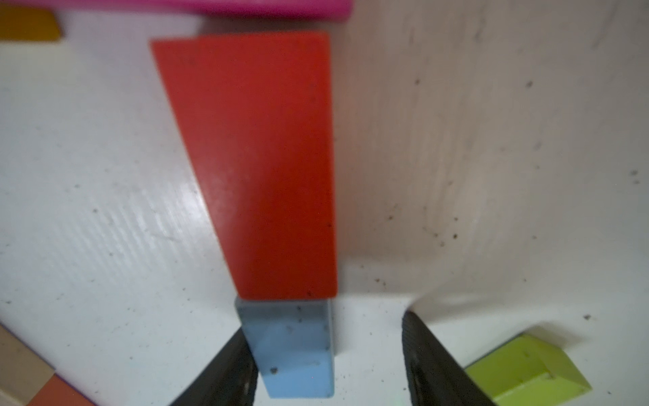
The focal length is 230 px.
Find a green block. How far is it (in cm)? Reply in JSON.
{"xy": [528, 374], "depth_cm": 9.5}
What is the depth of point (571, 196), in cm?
7.2
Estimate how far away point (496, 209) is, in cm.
7.4
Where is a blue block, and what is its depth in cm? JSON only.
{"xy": [287, 327], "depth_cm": 7.3}
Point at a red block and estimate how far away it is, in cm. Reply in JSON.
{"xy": [260, 216], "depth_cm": 5.5}
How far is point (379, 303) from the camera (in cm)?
9.5
